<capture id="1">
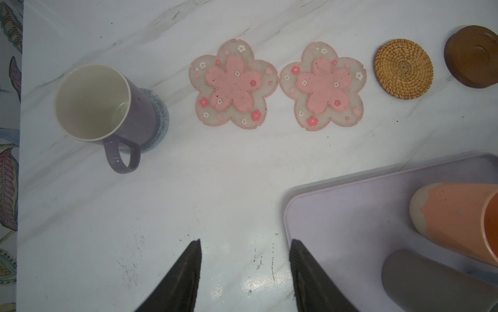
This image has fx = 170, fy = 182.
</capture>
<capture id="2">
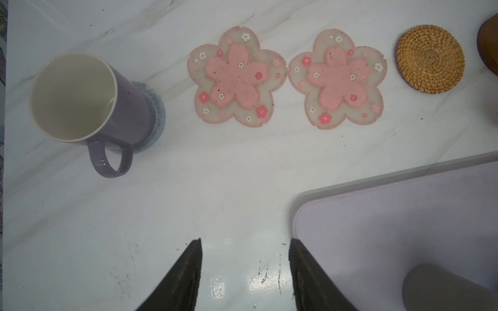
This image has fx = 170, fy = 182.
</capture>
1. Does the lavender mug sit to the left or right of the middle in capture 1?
left
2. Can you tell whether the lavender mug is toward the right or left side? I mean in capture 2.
left
